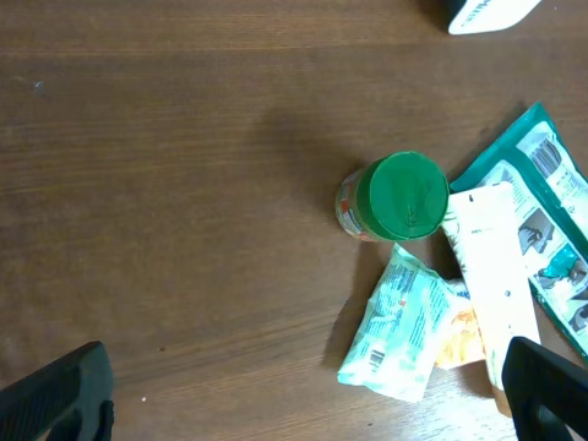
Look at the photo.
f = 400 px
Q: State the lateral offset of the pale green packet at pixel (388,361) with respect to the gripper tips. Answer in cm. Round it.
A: 7 centimetres right
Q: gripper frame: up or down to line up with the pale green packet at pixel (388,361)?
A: down
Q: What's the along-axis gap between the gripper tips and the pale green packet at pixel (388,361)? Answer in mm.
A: ~183 millimetres
